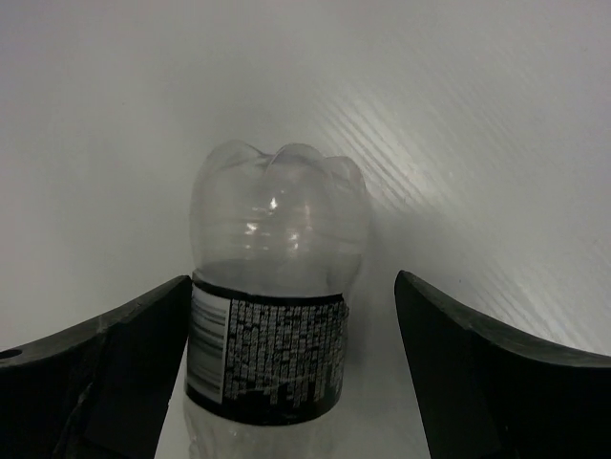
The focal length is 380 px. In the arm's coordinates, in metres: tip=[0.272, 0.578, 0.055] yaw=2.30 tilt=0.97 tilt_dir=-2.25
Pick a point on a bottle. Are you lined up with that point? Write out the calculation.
Bottle: at (272, 316)
Where the gripper would land, going straight down: (294, 281)
Offset right in the image ≈ 0.005 m (measured in the arm's xy plane; from this camera angle, the point appears left of the landing spot)
Offset up in the image ≈ -0.007 m
Image right, in the arm's axes = (cos(yaw), sin(yaw)) = (cos(2.30), sin(2.30)) = (-0.666, 0.746)
Image up, in the arm's axes = (-sin(yaw), cos(yaw)) = (-0.746, -0.666)
Move = offset right × image right + offset up × image up = 0.005 × (-0.666, 0.746) + (-0.007) × (-0.746, -0.666) = (0.002, 0.008) m
Target = tip + move = (0.272, 0.578) + (0.002, 0.008) = (0.274, 0.586) m
Length of the move = √(0.002² + 0.008²) = 0.008 m
Lined up (within 0.02 m)? 0.008 < 0.02, so yes
